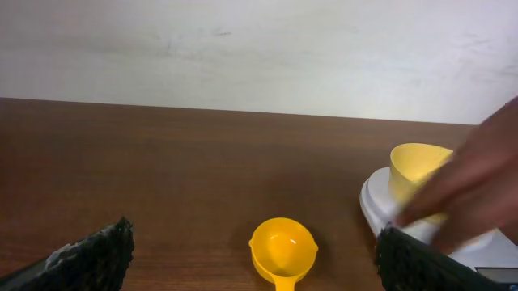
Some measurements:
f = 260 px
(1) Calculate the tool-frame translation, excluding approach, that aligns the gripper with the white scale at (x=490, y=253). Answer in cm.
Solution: 25.0 cm right, 15.6 cm down.
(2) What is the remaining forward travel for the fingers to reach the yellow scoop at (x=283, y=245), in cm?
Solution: About 13.6 cm.
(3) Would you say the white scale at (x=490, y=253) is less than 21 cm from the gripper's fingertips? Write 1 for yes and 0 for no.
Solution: 0
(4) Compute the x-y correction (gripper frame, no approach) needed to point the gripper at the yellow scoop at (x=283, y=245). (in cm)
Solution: 2.7 cm right, 14.8 cm down.
